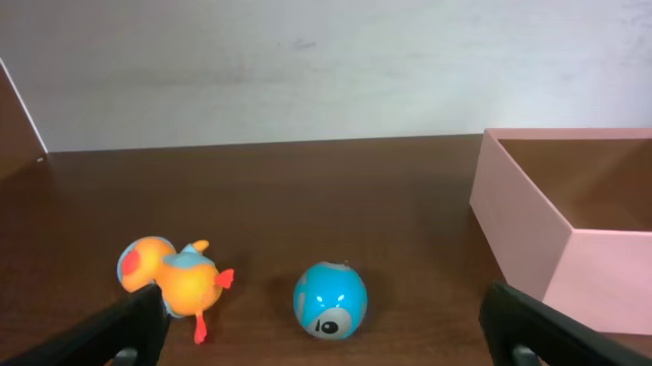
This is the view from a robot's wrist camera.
What is the camera-relative position of the ball, in cm, with the axes x forward, y left, z up?
Answer:
(24.4, -0.2, -7.9)
Give three numbers, x, y, z, in cm: the position of the orange toy relative to the camera, with axes x forward, y left, z up.
Answer:
(27.3, 11.8, -7.5)
